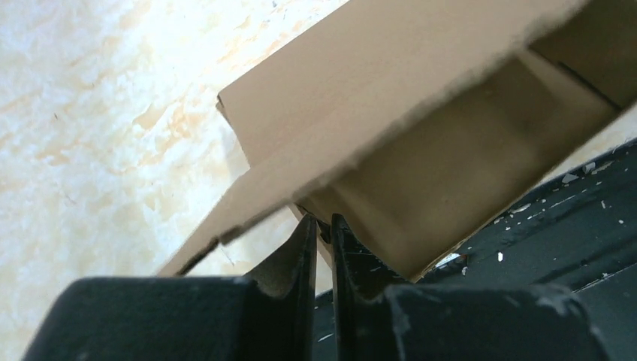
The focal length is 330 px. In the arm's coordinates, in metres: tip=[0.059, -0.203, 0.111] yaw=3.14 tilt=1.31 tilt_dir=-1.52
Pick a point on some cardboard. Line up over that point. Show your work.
Cardboard: at (415, 143)
Going straight down, the gripper lands at: (351, 264)
Error right in the picture ≈ 0.053 m
Error up in the picture ≈ 0.078 m
Picture right, in the arm's axes = (cos(yaw), sin(yaw)) = (cos(3.14), sin(3.14)) = (-1.000, 0.002)
Picture up, in the arm's axes = (-sin(yaw), cos(yaw)) = (-0.002, -1.000)
Move = error right · picture right + error up · picture up = 0.053 · (-1.000, 0.002) + 0.078 · (-0.002, -1.000) = (-0.053, -0.078) m
New position = tip + move = (0.059, -0.203) + (-0.053, -0.078) = (0.006, -0.281) m
Length of the move = √((-0.053)² + (-0.078)²) = 0.094 m
Lined up before moving (within 0.02 m)? 0.094 ≥ 0.02, so no
